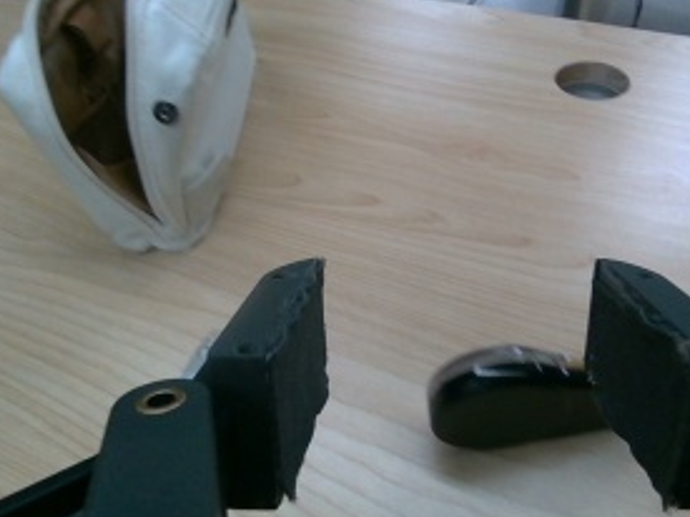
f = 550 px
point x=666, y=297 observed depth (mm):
77
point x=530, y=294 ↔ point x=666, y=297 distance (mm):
169
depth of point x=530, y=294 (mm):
242
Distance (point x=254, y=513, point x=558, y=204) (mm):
204
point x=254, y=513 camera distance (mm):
198
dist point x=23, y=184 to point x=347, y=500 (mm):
280
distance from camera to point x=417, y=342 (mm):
235
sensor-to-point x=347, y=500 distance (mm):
195
